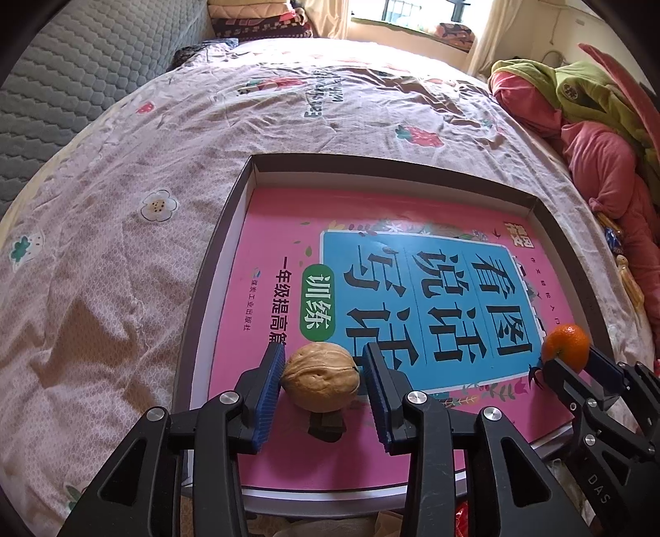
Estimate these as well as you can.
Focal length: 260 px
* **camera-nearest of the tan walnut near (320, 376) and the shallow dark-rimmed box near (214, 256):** tan walnut
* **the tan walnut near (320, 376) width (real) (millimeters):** 31
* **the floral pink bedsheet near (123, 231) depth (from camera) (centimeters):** 15
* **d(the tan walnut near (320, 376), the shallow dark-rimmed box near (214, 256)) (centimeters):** 9
